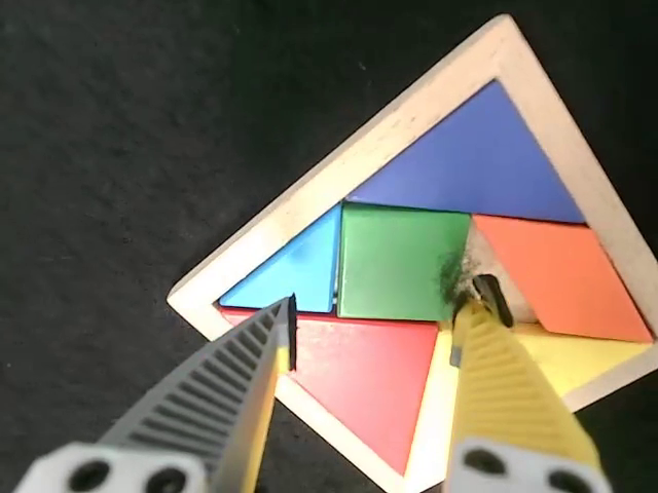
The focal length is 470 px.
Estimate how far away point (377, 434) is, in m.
0.161
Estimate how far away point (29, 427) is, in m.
0.169
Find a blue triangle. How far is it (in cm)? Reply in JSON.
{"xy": [300, 269], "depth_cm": 13.3}
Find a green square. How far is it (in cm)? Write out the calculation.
Location: (396, 251)
Endpoints: (340, 259), (450, 267)
Apparent span = √((450 − 340)² + (267 − 259)²) = 110 px
Physical span ≈ 3.1 cm
Distance = focal length × physical span ÷ apparent span = 470 × 3.1 ÷ 110 = 13.2 cm
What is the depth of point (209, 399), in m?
0.089
